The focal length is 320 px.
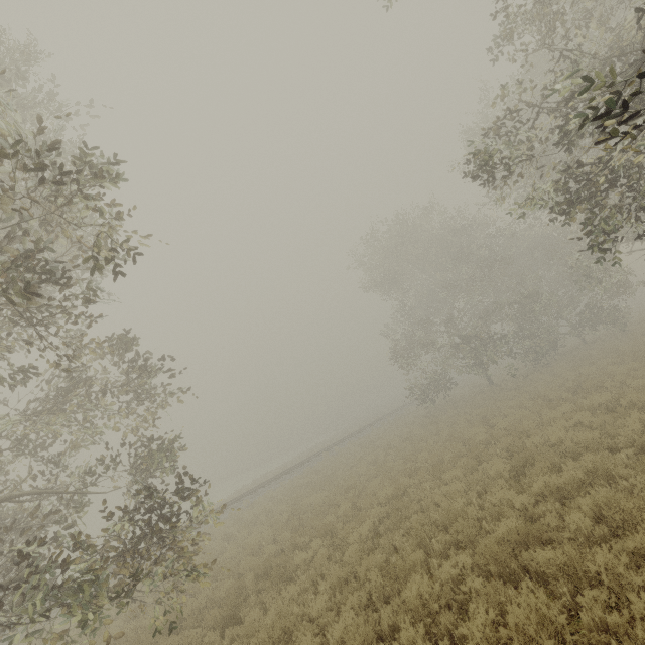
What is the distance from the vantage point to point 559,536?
231 inches

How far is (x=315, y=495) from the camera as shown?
15.8 m

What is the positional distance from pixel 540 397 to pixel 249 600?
14.8 m

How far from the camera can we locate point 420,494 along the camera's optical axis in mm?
11125

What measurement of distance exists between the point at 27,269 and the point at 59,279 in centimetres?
41

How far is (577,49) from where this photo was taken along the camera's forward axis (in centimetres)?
709

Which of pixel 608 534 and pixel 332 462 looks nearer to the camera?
pixel 608 534

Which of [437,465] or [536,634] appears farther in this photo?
[437,465]

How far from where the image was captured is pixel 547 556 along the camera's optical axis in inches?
203

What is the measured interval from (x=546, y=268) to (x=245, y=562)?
2911 centimetres

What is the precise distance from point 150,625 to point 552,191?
12.3 meters

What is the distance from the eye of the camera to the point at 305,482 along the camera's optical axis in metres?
21.9

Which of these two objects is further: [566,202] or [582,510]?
[566,202]

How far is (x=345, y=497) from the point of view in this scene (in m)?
14.4

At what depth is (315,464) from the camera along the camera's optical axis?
2761cm

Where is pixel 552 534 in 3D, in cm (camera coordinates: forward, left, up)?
(596, -426, -392)

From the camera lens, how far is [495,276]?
2380 centimetres

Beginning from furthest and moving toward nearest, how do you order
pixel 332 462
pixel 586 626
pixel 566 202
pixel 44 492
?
pixel 332 462 > pixel 44 492 > pixel 566 202 > pixel 586 626

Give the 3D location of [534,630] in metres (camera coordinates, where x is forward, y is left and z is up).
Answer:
(4.11, -2.70, -3.92)

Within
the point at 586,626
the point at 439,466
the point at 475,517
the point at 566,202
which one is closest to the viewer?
the point at 586,626
